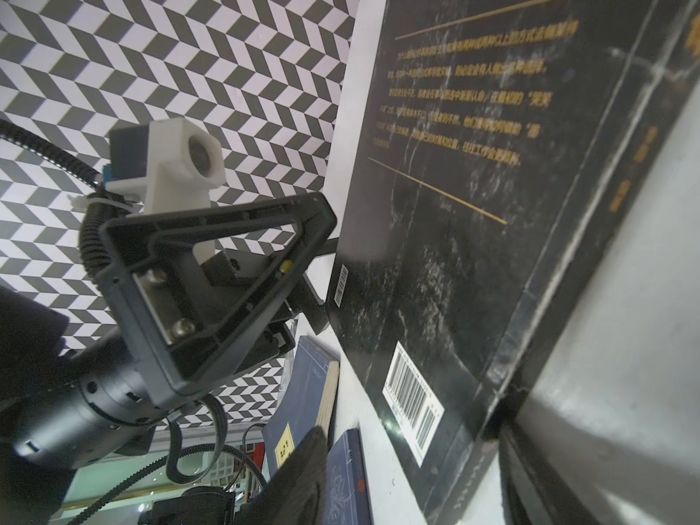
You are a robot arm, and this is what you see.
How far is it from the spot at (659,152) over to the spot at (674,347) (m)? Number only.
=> 0.039
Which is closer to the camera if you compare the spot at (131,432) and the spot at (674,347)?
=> spot at (674,347)
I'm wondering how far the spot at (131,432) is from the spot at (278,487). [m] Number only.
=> 0.164
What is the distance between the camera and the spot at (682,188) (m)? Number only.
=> 0.054
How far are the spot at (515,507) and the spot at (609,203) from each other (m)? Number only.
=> 0.065
